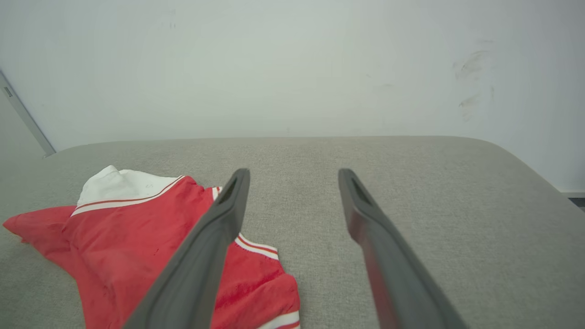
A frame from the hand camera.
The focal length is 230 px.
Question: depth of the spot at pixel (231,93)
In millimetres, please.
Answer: That's 639 millimetres.

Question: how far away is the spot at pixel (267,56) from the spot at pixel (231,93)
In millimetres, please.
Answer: Around 147 millimetres, point to point.

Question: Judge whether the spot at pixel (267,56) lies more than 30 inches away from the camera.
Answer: nope

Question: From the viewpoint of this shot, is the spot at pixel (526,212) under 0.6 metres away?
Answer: yep

